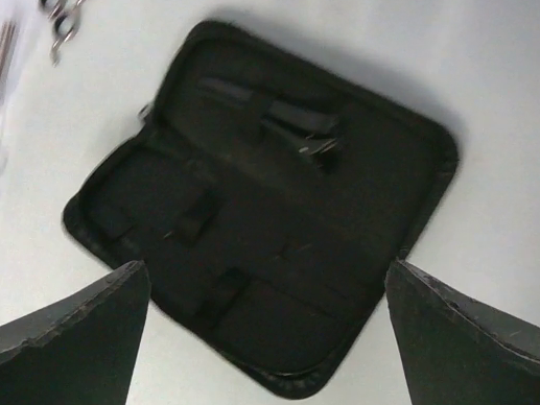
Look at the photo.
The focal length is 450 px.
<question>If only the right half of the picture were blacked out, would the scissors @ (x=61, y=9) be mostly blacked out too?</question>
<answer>no</answer>
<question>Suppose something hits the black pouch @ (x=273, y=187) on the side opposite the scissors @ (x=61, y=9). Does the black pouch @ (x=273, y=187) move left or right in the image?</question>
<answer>left</answer>
